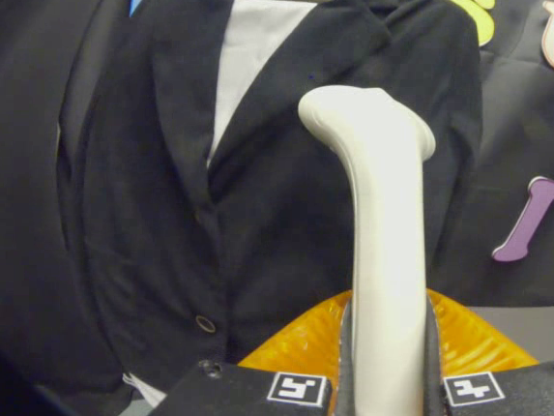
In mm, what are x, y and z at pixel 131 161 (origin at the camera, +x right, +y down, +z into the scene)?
(-142, -44, 275)

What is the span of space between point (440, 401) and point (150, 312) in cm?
30.6

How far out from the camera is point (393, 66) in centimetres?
22.8

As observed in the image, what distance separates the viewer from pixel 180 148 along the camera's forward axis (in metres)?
0.251

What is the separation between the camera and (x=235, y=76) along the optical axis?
24.7cm

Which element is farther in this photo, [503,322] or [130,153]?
[503,322]

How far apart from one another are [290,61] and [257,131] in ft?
0.221

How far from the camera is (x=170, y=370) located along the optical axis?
1.002 ft

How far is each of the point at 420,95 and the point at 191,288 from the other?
11.07 inches

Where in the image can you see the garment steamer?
(385, 242)

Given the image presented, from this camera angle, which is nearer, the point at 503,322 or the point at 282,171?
the point at 282,171

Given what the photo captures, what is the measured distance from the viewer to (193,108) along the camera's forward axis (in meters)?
0.250

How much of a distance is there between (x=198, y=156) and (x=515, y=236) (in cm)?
78.1

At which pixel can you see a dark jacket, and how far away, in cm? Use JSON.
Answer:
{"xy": [172, 183], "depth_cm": 26.7}

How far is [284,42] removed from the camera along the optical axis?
224mm

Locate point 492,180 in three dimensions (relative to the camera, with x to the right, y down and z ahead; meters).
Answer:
(0.487, -0.066, 0.600)

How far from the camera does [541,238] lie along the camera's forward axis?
632 millimetres

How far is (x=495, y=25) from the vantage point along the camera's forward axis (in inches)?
19.73
